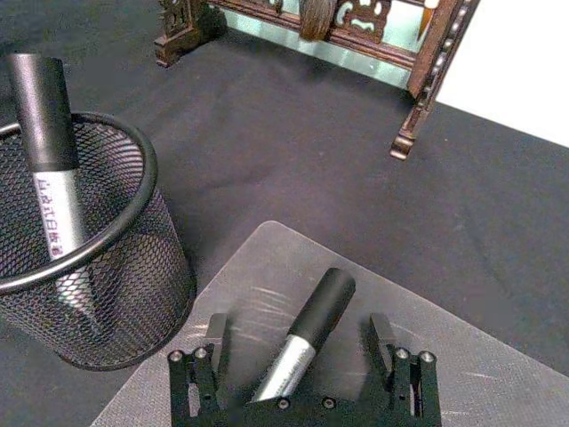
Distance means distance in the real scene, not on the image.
Input: Determine the distance from pixel 212,247 to pixel 565,182.
Output: 27.7 cm
Input: how far away is pixel 117,151 from the dark wooden rack at 426,84
Not visible? Then just say "skip".
Output: 21.1 cm
Input: Find a pen holder. Give the pixel, then the depth in cm. Not visible? Then just say "skip".
Output: 120,298, 14.2 cm
Input: Locate the black table with one point. Not visible? Then just say "skip".
Output: 293,151
